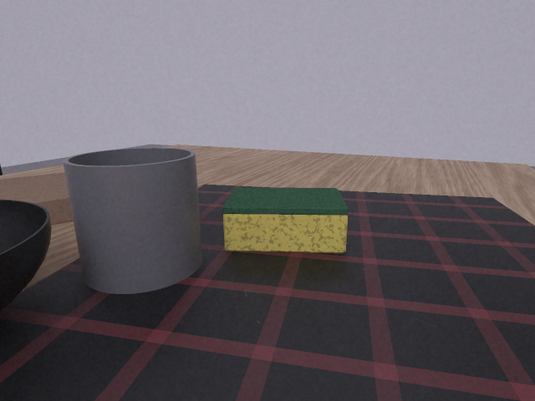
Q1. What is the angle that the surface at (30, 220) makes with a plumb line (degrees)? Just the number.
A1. 13

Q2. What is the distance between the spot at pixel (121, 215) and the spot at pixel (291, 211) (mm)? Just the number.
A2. 120

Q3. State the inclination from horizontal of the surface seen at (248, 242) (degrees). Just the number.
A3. 90

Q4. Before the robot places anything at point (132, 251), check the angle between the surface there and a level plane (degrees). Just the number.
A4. 90

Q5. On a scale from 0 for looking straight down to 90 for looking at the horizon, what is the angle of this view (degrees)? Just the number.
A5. 74

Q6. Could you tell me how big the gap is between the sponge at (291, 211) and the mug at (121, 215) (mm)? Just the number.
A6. 19

